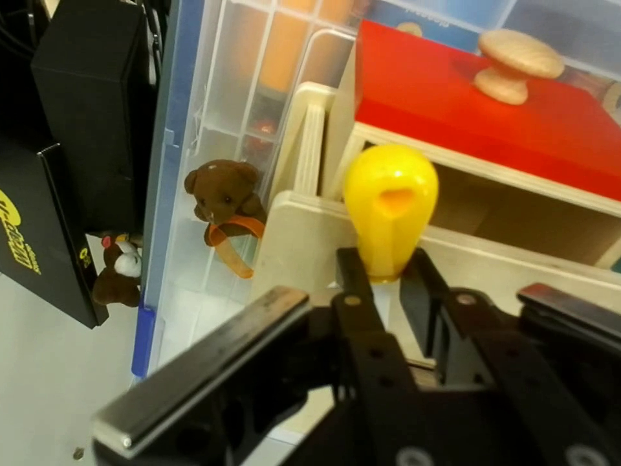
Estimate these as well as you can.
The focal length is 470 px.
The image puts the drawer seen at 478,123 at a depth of 0.157 m.
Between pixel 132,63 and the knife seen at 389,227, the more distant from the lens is pixel 132,63.
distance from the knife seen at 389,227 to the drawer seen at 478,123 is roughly 0.048 m
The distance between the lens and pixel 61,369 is 1.034 m.
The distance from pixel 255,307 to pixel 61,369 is 1.094 m.
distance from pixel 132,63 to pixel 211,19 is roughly 0.121 m
